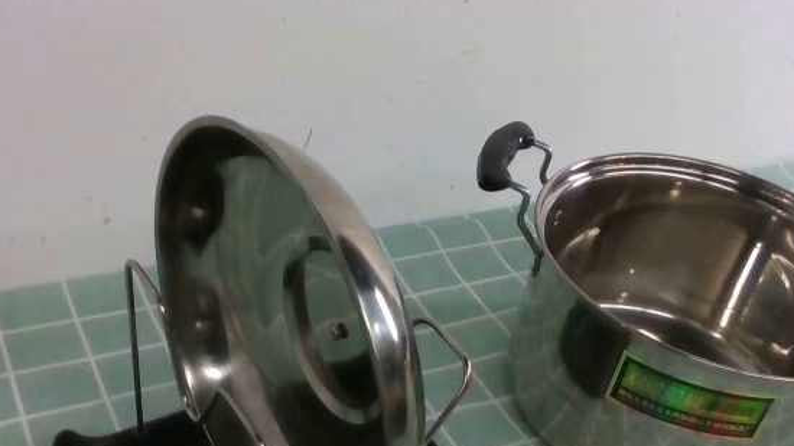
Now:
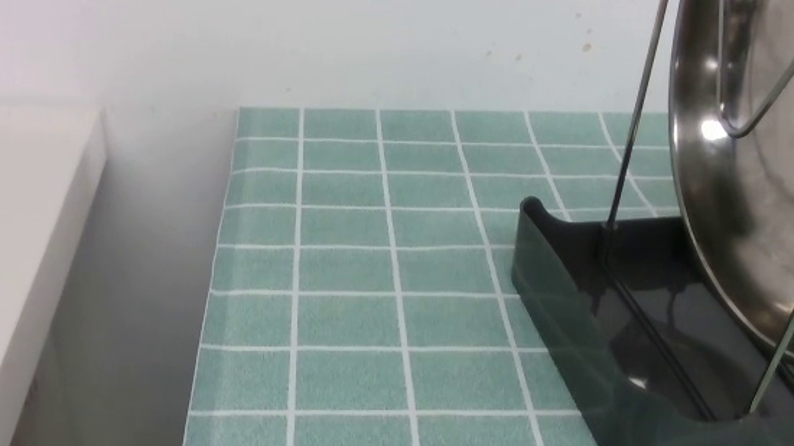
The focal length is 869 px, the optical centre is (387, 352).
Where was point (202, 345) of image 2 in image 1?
out of view
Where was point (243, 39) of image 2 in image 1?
out of view
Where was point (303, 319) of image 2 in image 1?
out of view
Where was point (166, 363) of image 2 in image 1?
out of view
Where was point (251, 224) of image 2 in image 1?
out of view
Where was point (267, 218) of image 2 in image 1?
out of view
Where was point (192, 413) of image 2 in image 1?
out of view
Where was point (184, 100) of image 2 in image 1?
out of view
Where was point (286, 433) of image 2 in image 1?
out of view
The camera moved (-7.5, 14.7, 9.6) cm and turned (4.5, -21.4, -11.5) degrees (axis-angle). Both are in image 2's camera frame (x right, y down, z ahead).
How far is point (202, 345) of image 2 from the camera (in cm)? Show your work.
Match in image 1: out of view, so can't triangulate
Depth by eye ≈ 40.0 cm
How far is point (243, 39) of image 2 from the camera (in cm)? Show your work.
Match in image 1: out of view, so can't triangulate
Depth by eye ≈ 55.9 cm
